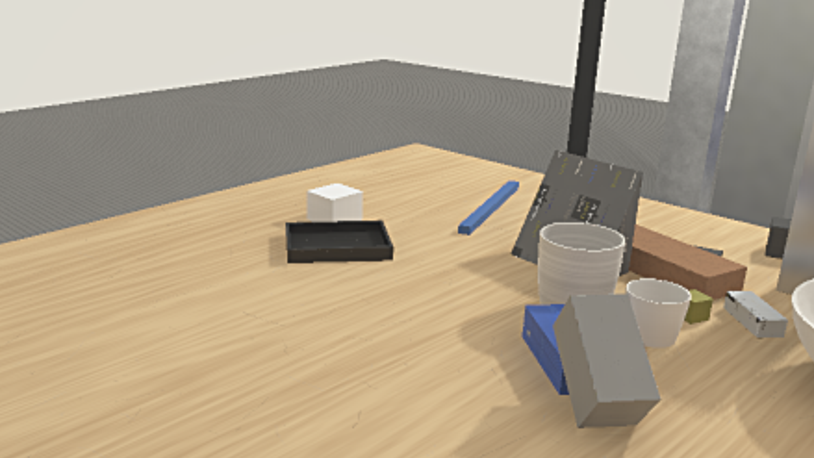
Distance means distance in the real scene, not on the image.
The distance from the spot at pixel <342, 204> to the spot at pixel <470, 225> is 0.159 m.
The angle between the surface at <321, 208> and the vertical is 1 deg.
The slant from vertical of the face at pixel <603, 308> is 55 deg.
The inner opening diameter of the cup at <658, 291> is 0.052 m.
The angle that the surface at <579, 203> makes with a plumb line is 29 deg.
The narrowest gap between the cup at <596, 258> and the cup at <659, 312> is 0.014 m.
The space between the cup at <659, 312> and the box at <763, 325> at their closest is 0.070 m.
